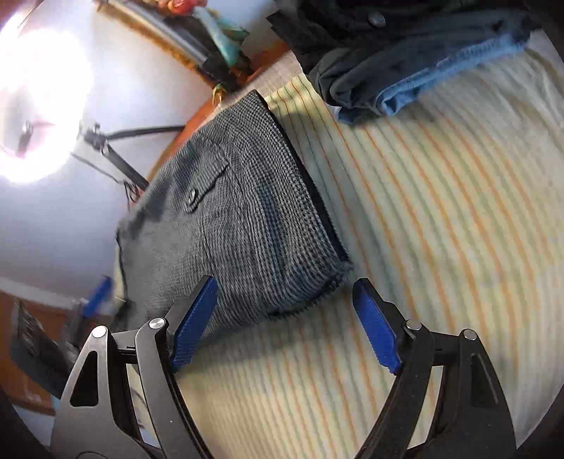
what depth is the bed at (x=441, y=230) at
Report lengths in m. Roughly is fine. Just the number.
0.09
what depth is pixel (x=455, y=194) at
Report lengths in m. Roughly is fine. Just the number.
0.09
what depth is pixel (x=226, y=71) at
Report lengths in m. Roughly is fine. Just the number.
0.24
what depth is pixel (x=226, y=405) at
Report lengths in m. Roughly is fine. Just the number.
0.15
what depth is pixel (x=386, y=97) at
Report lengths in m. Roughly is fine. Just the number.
0.11
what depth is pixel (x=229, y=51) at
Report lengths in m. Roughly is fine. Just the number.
0.21
